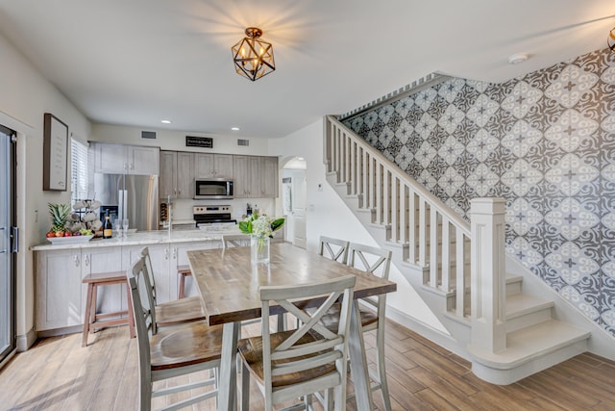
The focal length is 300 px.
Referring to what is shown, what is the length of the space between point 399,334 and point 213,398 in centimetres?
190

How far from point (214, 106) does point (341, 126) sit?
70.3 inches

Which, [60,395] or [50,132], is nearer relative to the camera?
[60,395]

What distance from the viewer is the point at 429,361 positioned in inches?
102

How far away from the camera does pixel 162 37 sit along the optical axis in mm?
2314

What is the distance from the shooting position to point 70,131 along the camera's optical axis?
12.7 feet

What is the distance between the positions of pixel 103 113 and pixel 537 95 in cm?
544

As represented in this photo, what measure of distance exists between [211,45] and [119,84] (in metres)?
1.49

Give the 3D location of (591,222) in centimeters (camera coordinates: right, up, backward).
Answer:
(248, -15, -263)

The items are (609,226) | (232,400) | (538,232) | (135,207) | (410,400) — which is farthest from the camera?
(135,207)

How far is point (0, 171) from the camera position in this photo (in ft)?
8.25

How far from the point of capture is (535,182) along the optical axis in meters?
3.00

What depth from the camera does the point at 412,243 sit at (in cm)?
310

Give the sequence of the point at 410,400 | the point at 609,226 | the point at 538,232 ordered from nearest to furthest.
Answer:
the point at 410,400, the point at 609,226, the point at 538,232

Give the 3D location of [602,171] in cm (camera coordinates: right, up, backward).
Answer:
(252, 29, -257)

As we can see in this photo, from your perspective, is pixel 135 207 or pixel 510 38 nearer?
pixel 510 38

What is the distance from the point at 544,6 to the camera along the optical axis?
195cm

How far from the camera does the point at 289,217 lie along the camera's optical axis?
8.25 metres

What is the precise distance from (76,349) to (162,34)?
2.89 m

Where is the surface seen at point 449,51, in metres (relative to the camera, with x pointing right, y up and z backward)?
(1.20, 1.30, -2.55)

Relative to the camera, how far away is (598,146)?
2607 millimetres

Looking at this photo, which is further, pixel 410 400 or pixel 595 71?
pixel 595 71

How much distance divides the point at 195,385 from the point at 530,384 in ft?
7.95
